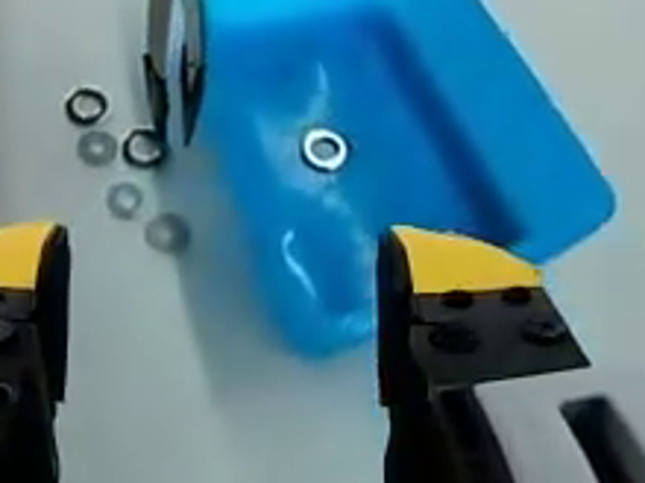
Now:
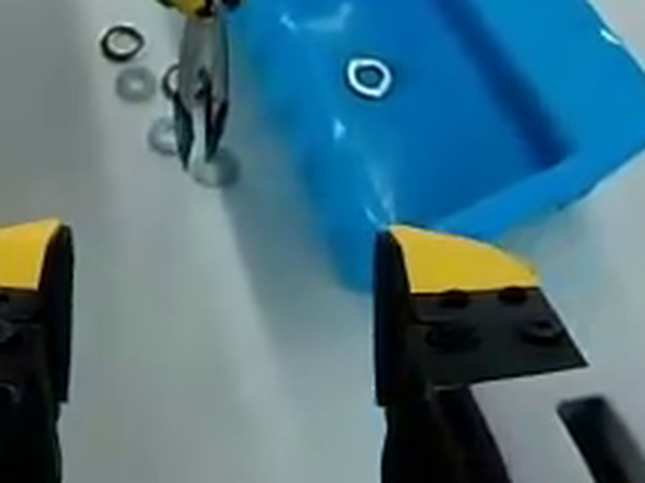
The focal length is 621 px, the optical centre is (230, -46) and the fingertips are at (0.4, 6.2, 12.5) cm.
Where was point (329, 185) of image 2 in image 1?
[280, 260]
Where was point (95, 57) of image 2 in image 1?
[60, 118]
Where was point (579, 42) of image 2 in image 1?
[531, 122]
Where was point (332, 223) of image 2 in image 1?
[282, 299]
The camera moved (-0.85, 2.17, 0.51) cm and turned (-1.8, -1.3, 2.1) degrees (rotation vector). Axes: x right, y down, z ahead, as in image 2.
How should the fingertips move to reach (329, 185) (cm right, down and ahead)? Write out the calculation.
Match in image 1: (280, 260)
Lens distortion: too large to triangulate
Depth by eye ≈ 17.9 cm
Right of the camera ≈ 3.0 cm
Down from the camera ≈ 7.1 cm
From the fingertips = (right, down, depth) − fingertips = (3.0, 7.1, 17.9) − (0.4, 6.2, 12.5) = (2.6, 0.9, 5.4) cm
Would the fingertips close on that exact spot? no
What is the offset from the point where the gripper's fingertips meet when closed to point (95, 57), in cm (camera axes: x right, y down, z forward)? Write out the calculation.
Match in image 1: (60, 118)
Lens distortion: too large to triangulate
Depth by eye ≈ 24.5 cm
Right of the camera ≈ -5.5 cm
Down from the camera ≈ 4.1 cm
From the fingertips = (right, down, depth) − fingertips = (-5.5, 4.1, 24.5) − (0.4, 6.2, 12.5) = (-5.9, -2.1, 12.0) cm
Would the fingertips close on that exact spot? no
